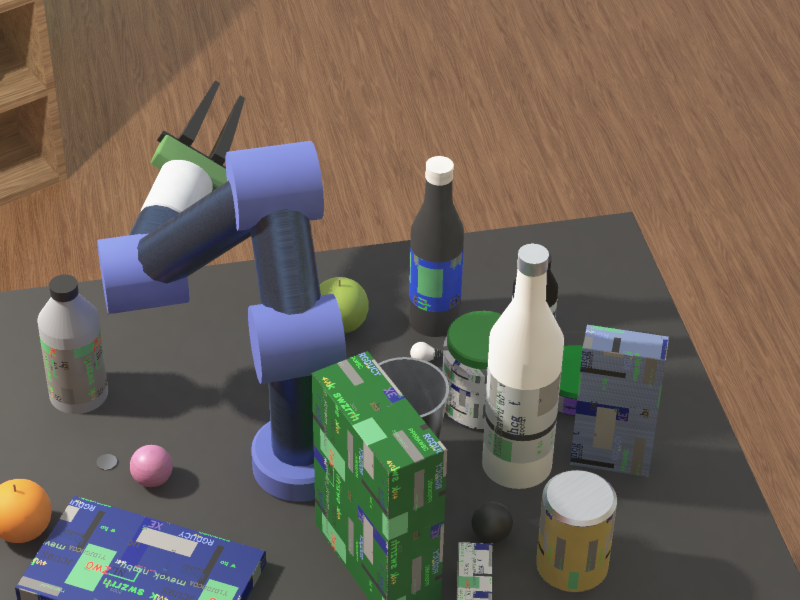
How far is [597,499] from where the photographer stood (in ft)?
6.245

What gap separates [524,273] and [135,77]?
208.7cm

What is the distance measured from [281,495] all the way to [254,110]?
5.956ft

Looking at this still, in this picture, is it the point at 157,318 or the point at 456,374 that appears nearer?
the point at 456,374

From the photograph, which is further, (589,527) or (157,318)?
(157,318)

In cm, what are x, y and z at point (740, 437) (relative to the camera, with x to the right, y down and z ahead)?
(55.2, 22.3, 312.0)

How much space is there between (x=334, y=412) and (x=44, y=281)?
5.366 feet

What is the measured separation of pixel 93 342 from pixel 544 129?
5.863ft

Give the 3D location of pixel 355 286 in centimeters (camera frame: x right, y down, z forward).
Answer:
(-5.1, -1.5, 220.9)

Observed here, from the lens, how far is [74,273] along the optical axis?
3.393 meters

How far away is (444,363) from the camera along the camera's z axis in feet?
6.871

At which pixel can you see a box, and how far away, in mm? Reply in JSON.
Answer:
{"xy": [378, 482], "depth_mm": 1804}

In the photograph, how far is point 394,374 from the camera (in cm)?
204.9

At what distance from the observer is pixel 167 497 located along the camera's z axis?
204.4 centimetres

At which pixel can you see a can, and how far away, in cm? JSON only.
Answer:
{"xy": [576, 531], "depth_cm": 188.8}

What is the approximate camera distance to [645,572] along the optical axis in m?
1.977

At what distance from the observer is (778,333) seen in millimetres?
3302

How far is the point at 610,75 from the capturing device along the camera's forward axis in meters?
3.850
